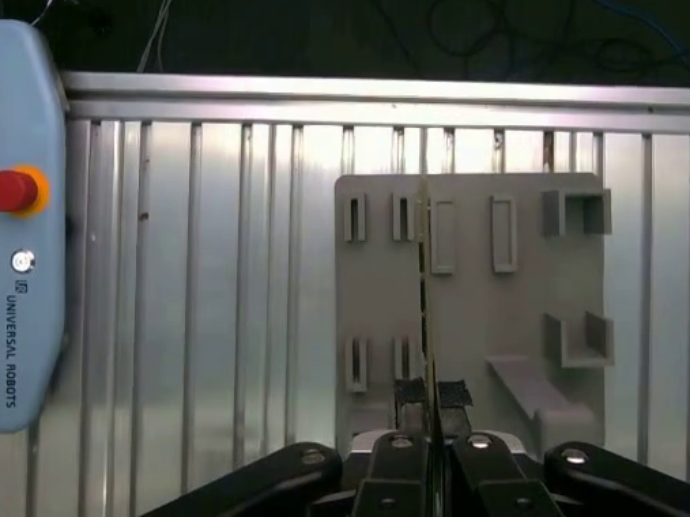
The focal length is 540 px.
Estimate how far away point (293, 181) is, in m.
0.426
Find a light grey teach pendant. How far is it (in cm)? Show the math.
Pixel: (17, 314)
Edges: (14, 21), (14, 431)
Size in pixels = 431 − 21 = 410 px
Real size ≈ 29.4 cm
Depth = focal length × real size / size in pixels = 540 × 29.4 / 410 = 38.7 cm
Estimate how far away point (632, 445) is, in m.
0.421
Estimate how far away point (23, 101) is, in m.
0.379
